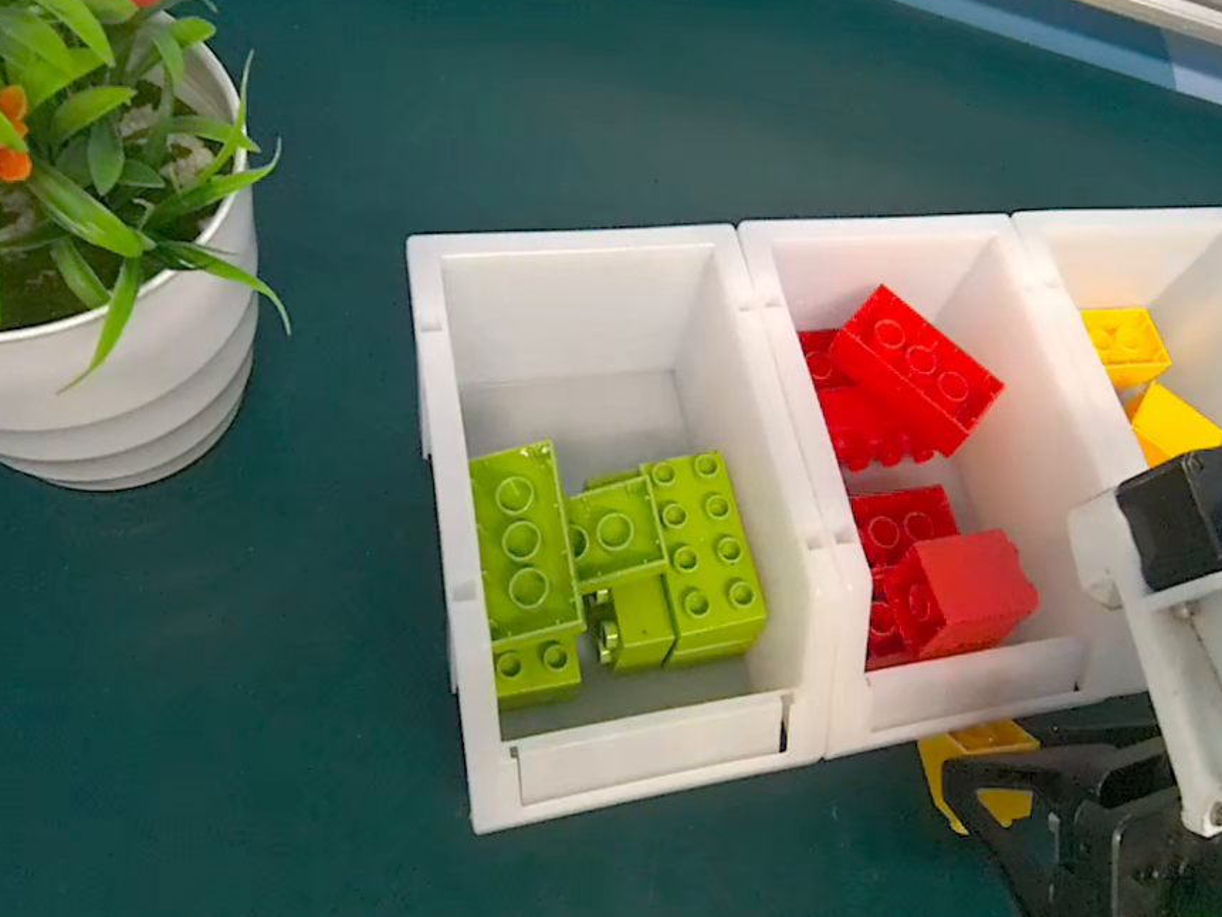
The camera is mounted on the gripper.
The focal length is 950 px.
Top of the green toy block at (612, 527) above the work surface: 0.047 m
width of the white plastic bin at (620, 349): 0.118 m
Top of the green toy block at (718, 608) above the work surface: 0.046 m
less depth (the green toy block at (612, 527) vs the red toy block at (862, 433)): the green toy block
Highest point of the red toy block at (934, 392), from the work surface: 0.056 m
